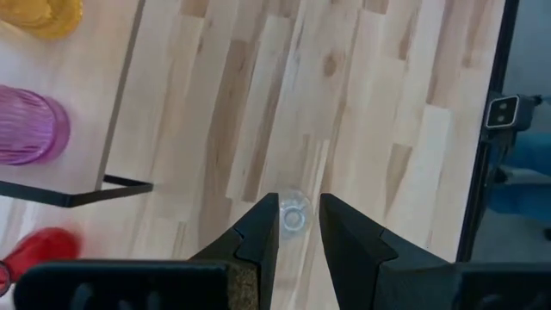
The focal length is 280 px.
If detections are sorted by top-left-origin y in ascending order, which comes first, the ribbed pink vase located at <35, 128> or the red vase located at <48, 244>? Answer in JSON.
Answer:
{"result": "the ribbed pink vase"}
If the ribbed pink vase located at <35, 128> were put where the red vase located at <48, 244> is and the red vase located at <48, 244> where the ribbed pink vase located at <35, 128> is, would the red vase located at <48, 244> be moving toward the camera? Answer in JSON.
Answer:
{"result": "yes"}
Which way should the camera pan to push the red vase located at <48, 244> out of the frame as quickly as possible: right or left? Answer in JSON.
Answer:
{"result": "right"}
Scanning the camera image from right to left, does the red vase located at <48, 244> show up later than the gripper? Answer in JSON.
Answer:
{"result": "yes"}
